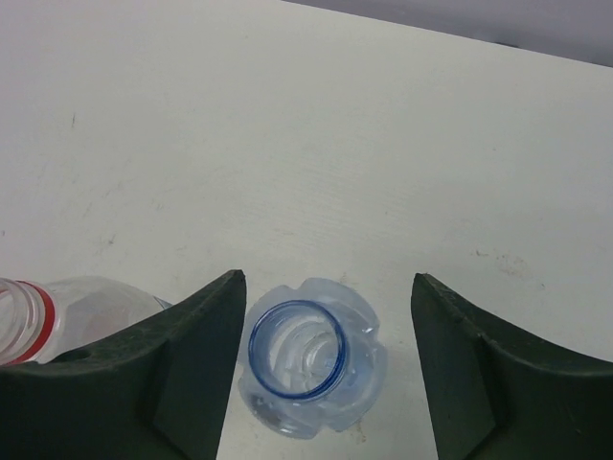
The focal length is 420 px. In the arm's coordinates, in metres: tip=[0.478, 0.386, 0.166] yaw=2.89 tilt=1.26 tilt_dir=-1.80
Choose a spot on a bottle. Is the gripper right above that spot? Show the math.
Bottle: at (312, 356)
Going straight down, the gripper lands at: (347, 339)
Offset right in the picture ≈ -0.003 m
Offset up in the picture ≈ -0.028 m
Picture right, in the arm's axes = (cos(yaw), sin(yaw)) = (cos(2.89), sin(2.89)) = (-0.969, 0.249)
Picture up, in the arm's axes = (-sin(yaw), cos(yaw)) = (-0.249, -0.969)
Move = offset right × picture right + offset up × picture up = -0.003 × (-0.969, 0.249) + (-0.028) × (-0.249, -0.969) = (0.010, 0.026) m
Target = tip + move = (0.478, 0.386) + (0.010, 0.026) = (0.488, 0.412) m
Length of the move = √(0.010² + 0.026²) = 0.028 m
Lined up (within 0.02 m)? 0.028 ≥ 0.02, so no
